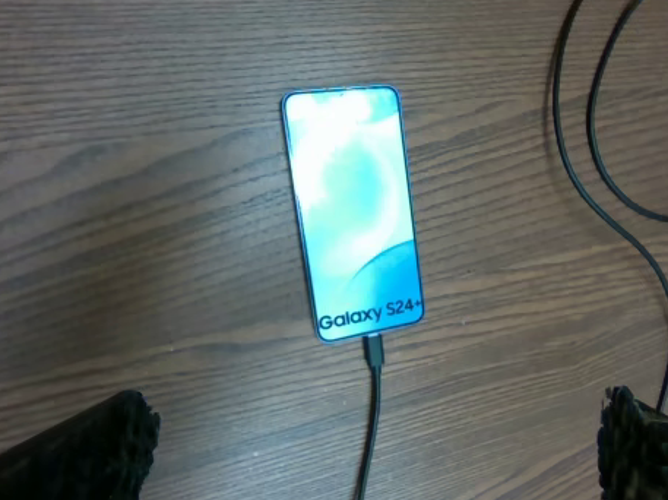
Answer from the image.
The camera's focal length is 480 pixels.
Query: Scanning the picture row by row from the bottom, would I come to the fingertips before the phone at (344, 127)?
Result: yes
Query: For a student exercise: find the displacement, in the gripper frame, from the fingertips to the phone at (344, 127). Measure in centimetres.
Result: 2.4 left / 1.0 up / 23.0 forward
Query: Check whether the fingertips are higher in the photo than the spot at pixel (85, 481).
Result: yes
